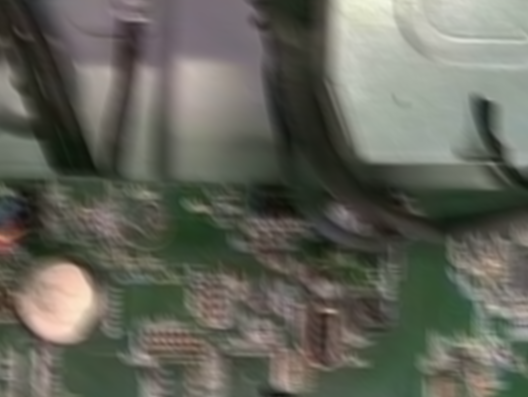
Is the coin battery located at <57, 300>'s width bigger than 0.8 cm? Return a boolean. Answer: True
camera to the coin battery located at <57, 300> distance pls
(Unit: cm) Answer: The camera is 19.9 cm from the coin battery located at <57, 300>.
